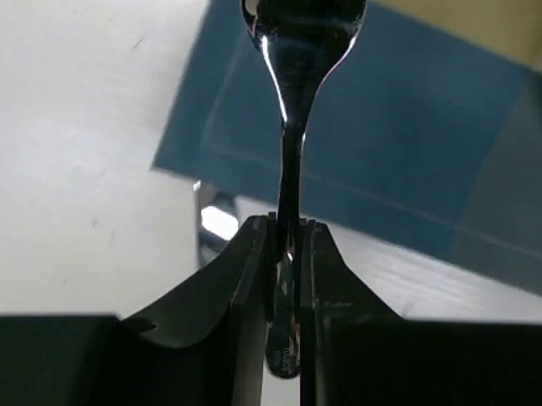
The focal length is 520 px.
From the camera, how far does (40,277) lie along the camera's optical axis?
301mm

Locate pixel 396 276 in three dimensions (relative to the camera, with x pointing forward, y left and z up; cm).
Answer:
(29.3, -7.2, -4.2)

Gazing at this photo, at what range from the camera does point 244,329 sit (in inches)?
3.77

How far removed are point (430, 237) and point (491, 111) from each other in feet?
0.243

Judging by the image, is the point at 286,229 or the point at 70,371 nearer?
the point at 70,371

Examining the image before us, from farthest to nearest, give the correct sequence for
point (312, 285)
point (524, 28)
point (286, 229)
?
point (524, 28) → point (286, 229) → point (312, 285)

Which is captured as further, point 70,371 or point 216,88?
point 216,88

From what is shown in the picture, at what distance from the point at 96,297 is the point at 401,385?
0.296 meters

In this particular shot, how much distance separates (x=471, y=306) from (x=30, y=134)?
0.259m

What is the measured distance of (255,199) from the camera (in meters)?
0.272

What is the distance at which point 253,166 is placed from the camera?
0.865 ft

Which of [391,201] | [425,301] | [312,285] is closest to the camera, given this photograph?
[312,285]

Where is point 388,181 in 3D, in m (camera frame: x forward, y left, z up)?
(0.266, -0.061, 0.011)

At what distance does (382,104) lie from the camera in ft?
0.820

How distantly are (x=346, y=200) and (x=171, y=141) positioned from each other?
0.308 feet

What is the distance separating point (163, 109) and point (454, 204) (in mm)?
158

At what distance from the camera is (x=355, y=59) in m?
0.241

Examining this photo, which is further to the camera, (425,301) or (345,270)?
(425,301)

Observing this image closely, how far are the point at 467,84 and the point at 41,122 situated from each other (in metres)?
0.213

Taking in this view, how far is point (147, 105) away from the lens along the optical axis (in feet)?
0.845

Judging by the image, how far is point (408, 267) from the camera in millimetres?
290

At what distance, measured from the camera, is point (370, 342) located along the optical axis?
3.4cm

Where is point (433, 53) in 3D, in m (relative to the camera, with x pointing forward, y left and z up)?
(0.239, -0.078, 0.072)
